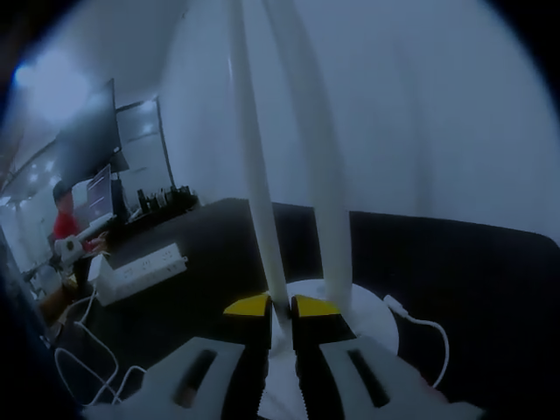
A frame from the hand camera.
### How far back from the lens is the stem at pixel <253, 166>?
0.081 metres

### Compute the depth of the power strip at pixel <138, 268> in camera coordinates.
0.248 metres

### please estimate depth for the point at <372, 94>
0.262 metres

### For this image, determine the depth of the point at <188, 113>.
1.008 metres

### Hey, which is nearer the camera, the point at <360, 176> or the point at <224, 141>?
the point at <360, 176>

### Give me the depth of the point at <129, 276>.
0.227 metres

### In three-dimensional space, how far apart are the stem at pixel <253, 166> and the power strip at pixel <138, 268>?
0.319 metres

